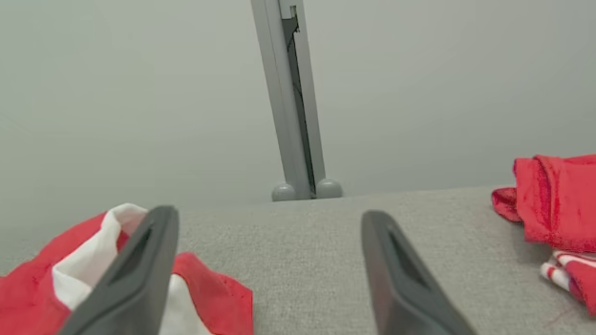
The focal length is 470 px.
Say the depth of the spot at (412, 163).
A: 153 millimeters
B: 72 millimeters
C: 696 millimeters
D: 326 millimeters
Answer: C
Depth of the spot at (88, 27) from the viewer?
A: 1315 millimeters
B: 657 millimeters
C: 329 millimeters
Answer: B
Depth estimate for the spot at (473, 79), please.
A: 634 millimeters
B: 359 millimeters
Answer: A
